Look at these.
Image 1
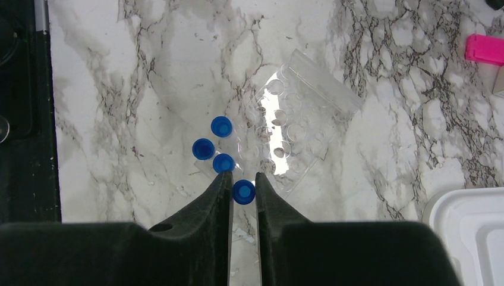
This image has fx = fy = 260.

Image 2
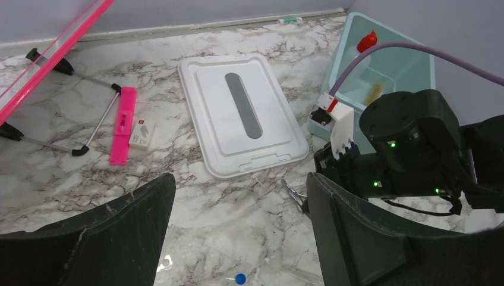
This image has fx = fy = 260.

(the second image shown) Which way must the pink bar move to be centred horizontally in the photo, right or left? Right
